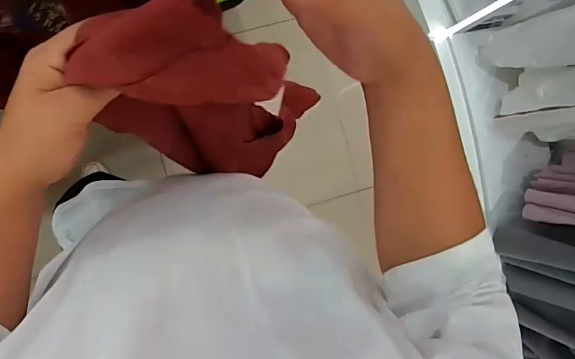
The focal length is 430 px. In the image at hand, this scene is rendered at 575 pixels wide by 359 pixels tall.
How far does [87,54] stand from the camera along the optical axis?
0.190 m

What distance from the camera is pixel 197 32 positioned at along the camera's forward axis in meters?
0.194

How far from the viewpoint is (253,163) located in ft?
1.653

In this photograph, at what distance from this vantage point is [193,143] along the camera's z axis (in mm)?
349

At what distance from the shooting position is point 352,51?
0.253 meters

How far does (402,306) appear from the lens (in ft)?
1.035

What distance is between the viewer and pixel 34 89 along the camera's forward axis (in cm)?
21.1

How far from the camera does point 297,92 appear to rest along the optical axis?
71.2 centimetres

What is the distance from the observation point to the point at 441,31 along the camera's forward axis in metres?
1.302
